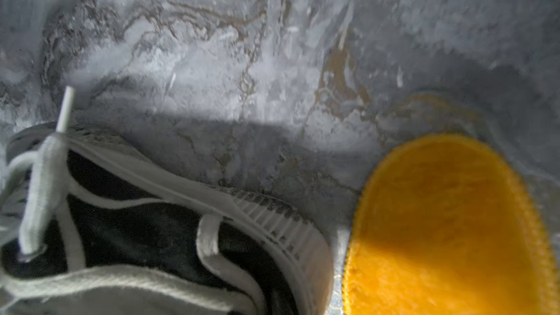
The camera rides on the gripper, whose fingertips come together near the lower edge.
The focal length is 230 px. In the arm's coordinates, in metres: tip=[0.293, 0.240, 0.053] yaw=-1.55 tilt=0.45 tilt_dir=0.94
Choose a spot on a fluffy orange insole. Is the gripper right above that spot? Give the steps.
Fluffy orange insole: at (454, 304)
Going straight down, the gripper lands at: (263, 303)
Error right in the image ≈ 0.079 m
Error up in the image ≈ -0.006 m
Image right, in the arm's axes = (cos(yaw), sin(yaw)) = (cos(-1.55), sin(-1.55)) = (0.021, -1.000)
Image up, in the arm's axes = (-sin(yaw), cos(yaw)) = (1.000, 0.021)
Move = error right × image right + error up × image up = 0.079 × (0.021, -1.000) + (-0.006) × (1.000, 0.021) = (-0.004, -0.079) m
Goal = tip + move = (0.293, 0.240) + (-0.004, -0.079) = (0.289, 0.161) m
Length of the move = √((-0.004)² + (-0.079)²) = 0.079 m
Lined up (within 0.02 m)? 0.079 ≥ 0.02, so no
